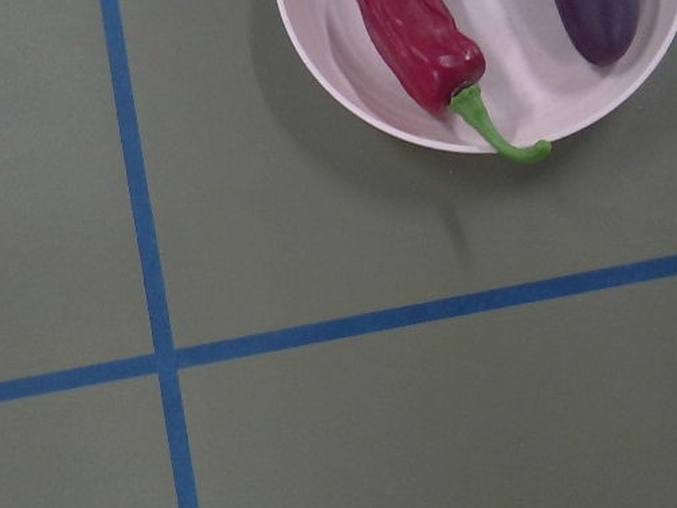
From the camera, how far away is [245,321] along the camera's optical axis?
320 mm

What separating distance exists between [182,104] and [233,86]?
2.9 centimetres

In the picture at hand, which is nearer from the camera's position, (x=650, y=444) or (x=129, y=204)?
(x=650, y=444)

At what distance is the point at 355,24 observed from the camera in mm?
319

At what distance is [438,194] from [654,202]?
10.7 centimetres

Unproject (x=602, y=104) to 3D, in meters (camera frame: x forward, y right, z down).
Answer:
(0.287, 0.124, -0.071)

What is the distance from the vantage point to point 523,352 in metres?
0.31

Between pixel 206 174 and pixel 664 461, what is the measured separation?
269 millimetres

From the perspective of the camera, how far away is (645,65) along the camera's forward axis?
286mm

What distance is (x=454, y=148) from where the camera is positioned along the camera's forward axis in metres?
0.28

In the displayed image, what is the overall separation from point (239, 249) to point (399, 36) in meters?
0.13

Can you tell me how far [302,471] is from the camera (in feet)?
1.03

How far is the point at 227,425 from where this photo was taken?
318 mm

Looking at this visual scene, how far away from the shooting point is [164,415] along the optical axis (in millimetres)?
321

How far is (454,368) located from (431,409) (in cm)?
2.3

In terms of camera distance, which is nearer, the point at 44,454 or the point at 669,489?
the point at 669,489

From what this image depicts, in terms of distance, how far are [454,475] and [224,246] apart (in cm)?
16.2

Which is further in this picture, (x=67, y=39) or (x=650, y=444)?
(x=67, y=39)

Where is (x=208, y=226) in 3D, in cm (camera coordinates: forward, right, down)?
(32.5, -6.7, -1.4)

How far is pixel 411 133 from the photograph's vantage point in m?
0.29

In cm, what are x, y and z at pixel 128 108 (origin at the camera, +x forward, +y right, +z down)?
(33.3, -11.1, -7.7)
